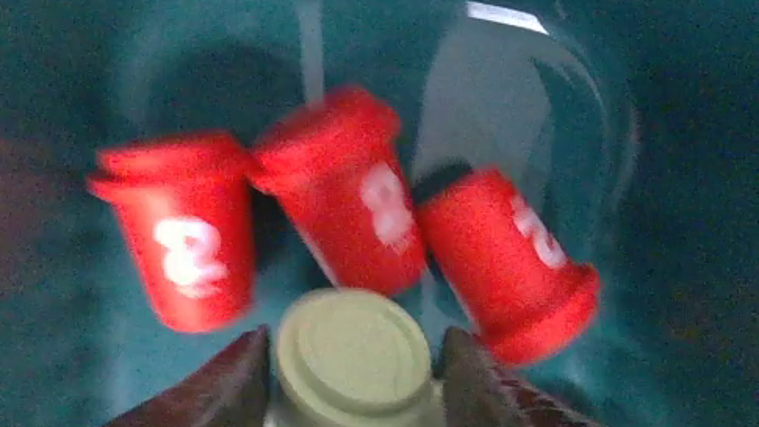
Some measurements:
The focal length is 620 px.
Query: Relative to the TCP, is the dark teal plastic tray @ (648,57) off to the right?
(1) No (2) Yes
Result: (2) Yes
